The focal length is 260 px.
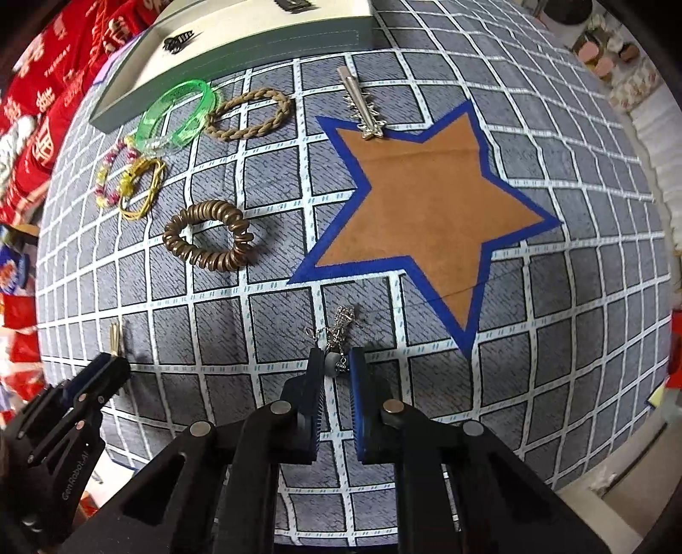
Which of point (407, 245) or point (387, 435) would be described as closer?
point (387, 435)

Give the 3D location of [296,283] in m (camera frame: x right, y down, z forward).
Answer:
(-0.019, -0.004, 0.134)

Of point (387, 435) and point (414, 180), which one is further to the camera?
point (414, 180)

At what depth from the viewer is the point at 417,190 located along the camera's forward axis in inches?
5.05

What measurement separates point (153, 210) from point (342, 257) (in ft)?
0.459

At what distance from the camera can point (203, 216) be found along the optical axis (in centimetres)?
13.5

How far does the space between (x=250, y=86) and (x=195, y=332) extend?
0.588ft

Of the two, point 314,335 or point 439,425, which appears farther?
point 314,335

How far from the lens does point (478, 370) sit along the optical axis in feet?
0.395

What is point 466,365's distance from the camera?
0.399 ft

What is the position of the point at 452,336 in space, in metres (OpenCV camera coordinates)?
(0.060, 0.023, 0.123)

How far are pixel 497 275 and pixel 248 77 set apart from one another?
222 mm

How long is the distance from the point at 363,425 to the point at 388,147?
13.8 centimetres

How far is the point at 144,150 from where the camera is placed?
140mm

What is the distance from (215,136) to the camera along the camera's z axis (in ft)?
0.458

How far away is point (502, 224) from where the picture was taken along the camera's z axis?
12.2 centimetres

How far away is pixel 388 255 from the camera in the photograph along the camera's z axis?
129 millimetres

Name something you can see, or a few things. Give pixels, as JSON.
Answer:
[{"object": "silver chain earring", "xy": [338, 336]}]
